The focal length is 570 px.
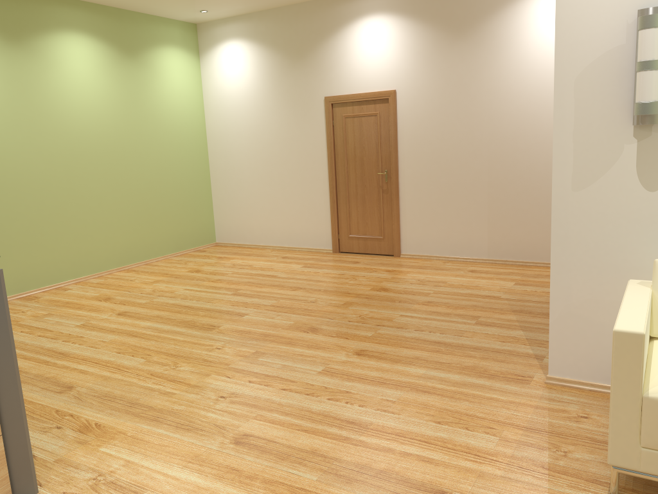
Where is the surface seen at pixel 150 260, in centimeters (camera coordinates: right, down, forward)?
(-249, 18, 795)

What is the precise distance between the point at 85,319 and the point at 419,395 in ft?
11.4

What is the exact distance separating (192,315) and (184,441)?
2.38 metres

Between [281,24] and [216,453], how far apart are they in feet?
20.7

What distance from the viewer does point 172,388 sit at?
3742 millimetres

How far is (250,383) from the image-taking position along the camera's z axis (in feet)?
12.4

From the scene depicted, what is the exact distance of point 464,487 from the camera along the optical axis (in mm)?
2537

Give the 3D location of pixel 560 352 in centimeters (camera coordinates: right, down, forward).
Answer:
(141, 64, 346)

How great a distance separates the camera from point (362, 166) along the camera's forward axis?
296 inches

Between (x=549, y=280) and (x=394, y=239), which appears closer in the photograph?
(x=549, y=280)

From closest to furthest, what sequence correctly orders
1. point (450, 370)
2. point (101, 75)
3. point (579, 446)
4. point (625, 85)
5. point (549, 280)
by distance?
point (579, 446), point (625, 85), point (450, 370), point (549, 280), point (101, 75)

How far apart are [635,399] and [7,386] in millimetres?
2673

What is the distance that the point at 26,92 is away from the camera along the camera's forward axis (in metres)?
6.32

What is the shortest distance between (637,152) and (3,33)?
621cm

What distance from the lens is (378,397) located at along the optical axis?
345cm

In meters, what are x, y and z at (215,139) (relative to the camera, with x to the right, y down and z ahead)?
(-1.73, -1.63, 8.70)

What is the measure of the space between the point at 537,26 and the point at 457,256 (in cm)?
274

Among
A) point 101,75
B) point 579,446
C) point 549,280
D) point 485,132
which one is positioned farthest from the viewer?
point 101,75

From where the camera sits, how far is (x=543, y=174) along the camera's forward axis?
20.9 ft

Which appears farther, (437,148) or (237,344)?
(437,148)

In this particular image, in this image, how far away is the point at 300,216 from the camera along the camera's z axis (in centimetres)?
816

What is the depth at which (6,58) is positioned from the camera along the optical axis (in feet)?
20.1

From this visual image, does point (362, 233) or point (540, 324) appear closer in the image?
point (540, 324)
